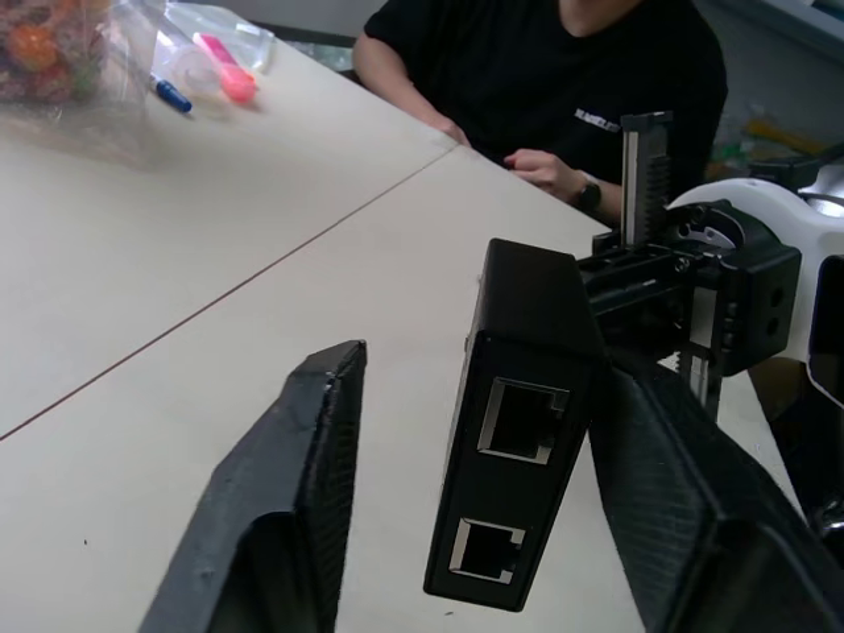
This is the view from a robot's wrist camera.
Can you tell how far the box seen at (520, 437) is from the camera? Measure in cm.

Estimated at 8.9 cm.

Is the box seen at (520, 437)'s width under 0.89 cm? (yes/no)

no

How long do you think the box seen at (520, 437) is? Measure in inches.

That's around 3.0 in.

